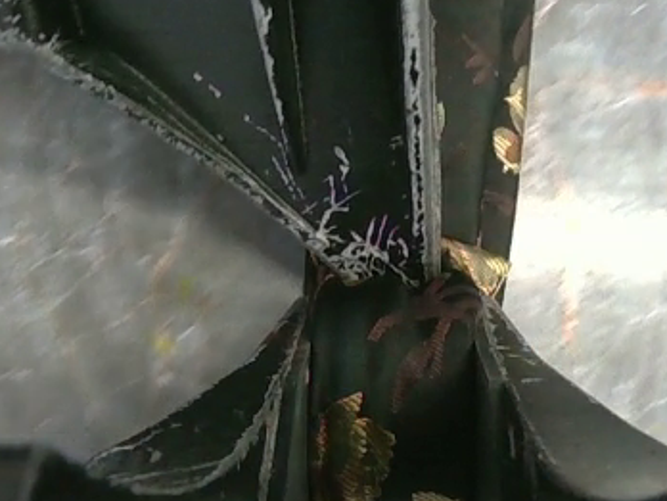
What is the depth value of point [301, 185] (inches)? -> Somewhere near 4.9 in.
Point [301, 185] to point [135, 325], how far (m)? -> My estimate is 0.058 m.
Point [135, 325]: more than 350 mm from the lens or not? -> No.
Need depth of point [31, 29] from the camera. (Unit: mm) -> 105 mm.
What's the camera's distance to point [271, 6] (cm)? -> Estimated at 10.3 cm.
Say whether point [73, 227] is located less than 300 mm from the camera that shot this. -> Yes.
